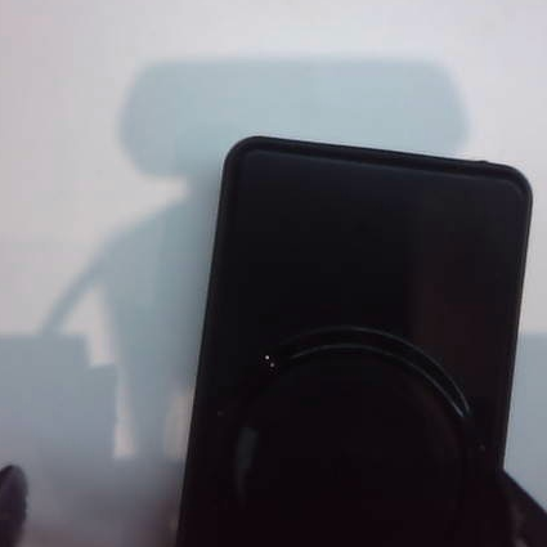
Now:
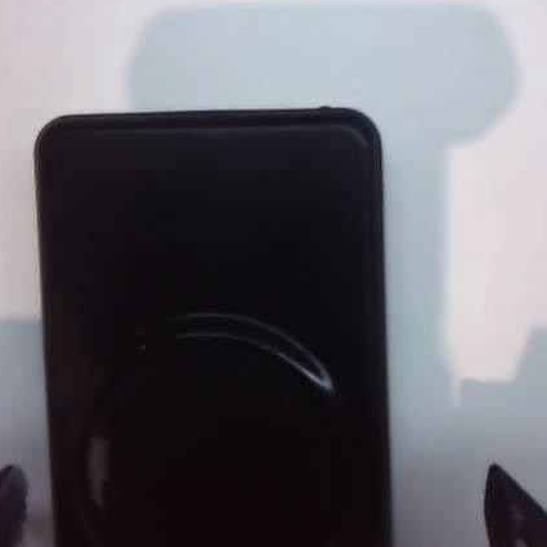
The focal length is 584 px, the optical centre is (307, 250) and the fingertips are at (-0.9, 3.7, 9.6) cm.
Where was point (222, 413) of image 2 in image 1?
[366, 418]
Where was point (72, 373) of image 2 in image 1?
[231, 368]
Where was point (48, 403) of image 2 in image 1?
[197, 394]
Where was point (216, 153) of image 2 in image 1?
[389, 188]
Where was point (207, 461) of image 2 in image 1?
[346, 460]
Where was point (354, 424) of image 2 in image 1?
[479, 441]
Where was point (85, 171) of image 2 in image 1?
[270, 188]
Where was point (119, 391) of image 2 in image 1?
[273, 389]
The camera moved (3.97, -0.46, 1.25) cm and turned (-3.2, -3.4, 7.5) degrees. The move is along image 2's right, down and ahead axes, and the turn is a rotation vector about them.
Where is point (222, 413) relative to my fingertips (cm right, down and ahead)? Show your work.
Match in image 1: (366, 418)
Lens distortion: small
With the camera's turn undone = (366, 418) rotated by (3.2, 3.4, -7.5) degrees = (419, 373)
Parallax in x = 419 - 222 = 197 px
Pixels from centre = 419 - 307 = 112 px
Depth = (focal length · move right - pixels from centre · move ahead) / parallax = (584 · 3.97 - 112 · 1.25) / 197 = (2318.48 - 140) / 197 = 2178.48 / 197 = 11.1 cm
Right of the camera = (x - centre x) · depth / focal length = (222 - 307) · 11.1 / 584 = -1.6 cm
Down from the camera = (y - centre y) · depth / focal length = (413 - 250) · 11.1 / 584 = 3.1 cm
From the fingertips = (right, down, depth) - fingertips = (-1.6, 3.1, 11.1) - (-0.9, 3.7, 9.6) = (-0.7, -0.6, 1.5) cm
Between the fingers? no
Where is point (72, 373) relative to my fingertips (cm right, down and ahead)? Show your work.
Match in image 1: (231, 368)
Lens distortion: small
With the camera's turn undone = (231, 368) rotated by (3.2, 3.4, -7.5) degrees = (280, 340)
Parallax in x = 280 - 72 = 208 px
Pixels from centre = 280 - 307 = -27 px
Depth = (focal length · move right - pixels from centre · move ahead) / parallax = (584 · 3.97 - (-27) · 1.25) / 208 = (2318.48 - (-33.75)) / 208 = 2352.23 / 208 = 11.3 cm
Right of the camera = (x - centre x) · depth / focal length = (72 - 307) · 11.3 / 584 = -4.5 cm
Down from the camera = (y - centre y) · depth / focal length = (373 - 250) · 11.3 / 584 = 2.4 cm
From the fingertips = (right, down, depth) - fingertips = (-4.5, 2.4, 11.3) - (-0.9, 3.7, 9.6) = (-3.6, -1.3, 1.7) cm
Between the fingers? no
